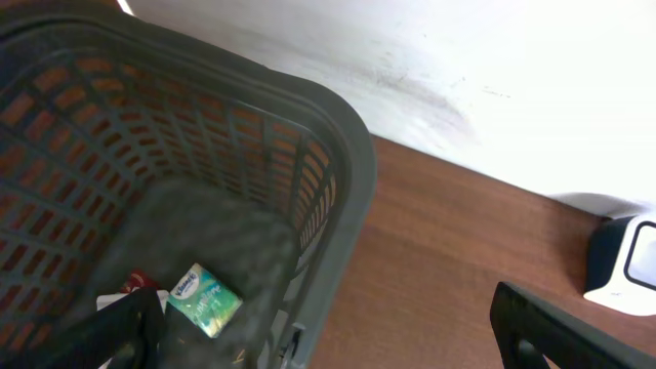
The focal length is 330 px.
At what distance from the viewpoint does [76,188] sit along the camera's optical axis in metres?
0.340

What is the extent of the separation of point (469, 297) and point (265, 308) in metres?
0.288

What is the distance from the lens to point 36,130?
0.280 m

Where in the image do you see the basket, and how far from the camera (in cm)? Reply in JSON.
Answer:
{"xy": [338, 154], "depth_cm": 23.8}

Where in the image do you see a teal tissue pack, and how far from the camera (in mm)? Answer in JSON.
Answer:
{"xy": [203, 300], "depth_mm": 383}

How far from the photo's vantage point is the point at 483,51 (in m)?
0.354

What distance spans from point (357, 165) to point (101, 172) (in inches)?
12.04

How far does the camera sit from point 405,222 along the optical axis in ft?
1.671

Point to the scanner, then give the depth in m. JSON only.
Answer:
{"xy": [625, 263], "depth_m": 0.442}

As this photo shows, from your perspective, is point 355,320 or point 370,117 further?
point 370,117

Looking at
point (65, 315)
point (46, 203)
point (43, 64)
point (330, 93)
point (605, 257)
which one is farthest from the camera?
point (605, 257)

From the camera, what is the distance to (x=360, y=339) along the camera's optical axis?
44.3cm

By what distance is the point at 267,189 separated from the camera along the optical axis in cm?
39.5

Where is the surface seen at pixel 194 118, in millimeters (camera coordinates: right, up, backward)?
(-126, 62, -309)

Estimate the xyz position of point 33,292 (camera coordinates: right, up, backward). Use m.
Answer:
(-0.302, -0.110, -0.335)

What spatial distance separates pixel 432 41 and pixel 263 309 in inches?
14.64

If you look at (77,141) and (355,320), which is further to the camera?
(355,320)

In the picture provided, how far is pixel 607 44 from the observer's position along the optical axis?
0.997 feet

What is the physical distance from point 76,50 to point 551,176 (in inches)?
23.53

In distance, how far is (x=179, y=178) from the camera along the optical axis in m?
0.455
